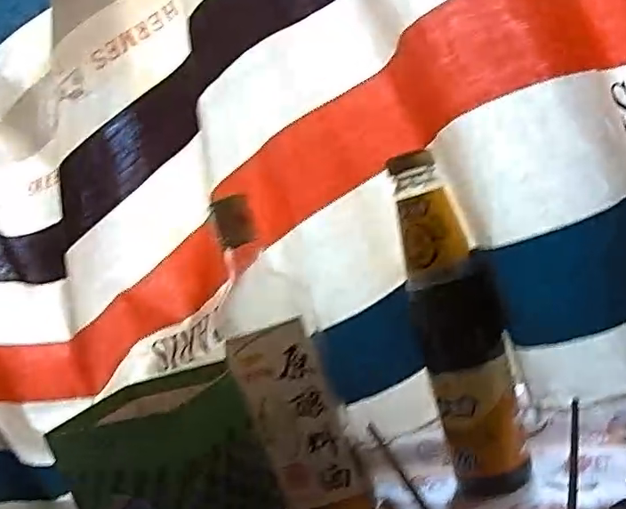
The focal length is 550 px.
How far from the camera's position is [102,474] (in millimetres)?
399

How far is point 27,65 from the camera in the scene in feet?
1.569

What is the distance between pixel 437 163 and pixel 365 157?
5.3 cm

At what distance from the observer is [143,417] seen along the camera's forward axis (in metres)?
0.369

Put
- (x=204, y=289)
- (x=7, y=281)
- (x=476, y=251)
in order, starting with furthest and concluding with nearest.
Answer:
(x=7, y=281)
(x=204, y=289)
(x=476, y=251)

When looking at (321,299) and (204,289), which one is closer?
(321,299)

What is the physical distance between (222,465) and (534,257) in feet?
0.860

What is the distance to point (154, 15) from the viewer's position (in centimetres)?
43.6

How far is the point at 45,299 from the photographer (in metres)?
0.543

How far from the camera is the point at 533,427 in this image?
0.393 m

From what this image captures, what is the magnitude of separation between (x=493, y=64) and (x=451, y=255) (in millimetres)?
126

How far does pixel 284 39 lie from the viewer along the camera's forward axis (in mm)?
373

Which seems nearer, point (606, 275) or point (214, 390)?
point (606, 275)

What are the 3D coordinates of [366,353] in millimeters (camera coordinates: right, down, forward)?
(40, 73, 398)

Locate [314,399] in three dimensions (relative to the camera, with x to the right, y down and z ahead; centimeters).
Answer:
(0.0, 10.0, 36.7)

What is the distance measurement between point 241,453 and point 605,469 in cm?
27.1

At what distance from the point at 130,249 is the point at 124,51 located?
0.173 metres

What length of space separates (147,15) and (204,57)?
0.095 meters

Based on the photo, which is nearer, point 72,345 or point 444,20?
point 444,20

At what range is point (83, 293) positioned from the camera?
1.532 feet

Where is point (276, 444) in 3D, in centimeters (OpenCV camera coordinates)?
(-2.8, 13.4, 37.2)

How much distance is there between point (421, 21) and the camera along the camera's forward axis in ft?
0.956

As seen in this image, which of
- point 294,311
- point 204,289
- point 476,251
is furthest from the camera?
point 204,289
